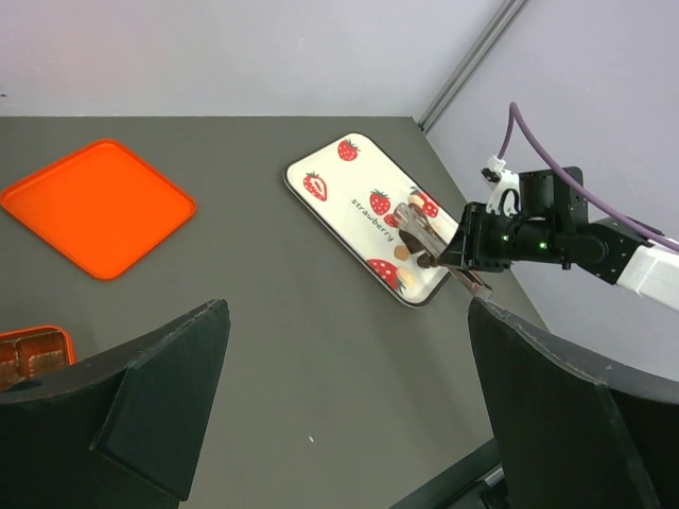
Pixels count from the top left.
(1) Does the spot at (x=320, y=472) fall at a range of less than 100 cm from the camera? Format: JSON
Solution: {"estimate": true}
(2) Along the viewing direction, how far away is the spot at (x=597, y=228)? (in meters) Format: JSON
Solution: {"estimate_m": 0.46}
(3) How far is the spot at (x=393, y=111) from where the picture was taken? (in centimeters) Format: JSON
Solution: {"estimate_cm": 99}
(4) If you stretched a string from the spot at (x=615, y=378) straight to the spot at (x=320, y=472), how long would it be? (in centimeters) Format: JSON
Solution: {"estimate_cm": 52}
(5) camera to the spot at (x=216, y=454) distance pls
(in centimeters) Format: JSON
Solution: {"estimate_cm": 49}
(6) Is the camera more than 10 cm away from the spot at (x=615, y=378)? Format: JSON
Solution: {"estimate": false}
